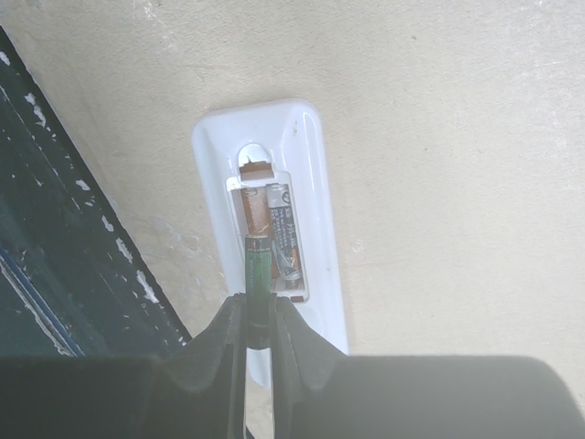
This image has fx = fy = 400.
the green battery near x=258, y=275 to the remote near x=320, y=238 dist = 0.03m
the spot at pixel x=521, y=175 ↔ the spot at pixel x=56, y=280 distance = 0.21m
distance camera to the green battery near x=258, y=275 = 0.13m
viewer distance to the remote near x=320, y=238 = 0.15m
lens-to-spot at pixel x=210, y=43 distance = 0.15m
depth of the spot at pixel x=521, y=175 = 0.16m
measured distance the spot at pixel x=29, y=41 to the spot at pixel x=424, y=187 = 0.17m
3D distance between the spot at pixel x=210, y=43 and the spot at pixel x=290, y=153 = 0.05m
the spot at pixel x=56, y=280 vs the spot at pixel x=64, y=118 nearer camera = the spot at pixel x=64, y=118
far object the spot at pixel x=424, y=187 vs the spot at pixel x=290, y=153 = the spot at pixel x=424, y=187
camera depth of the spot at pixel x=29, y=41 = 0.15m
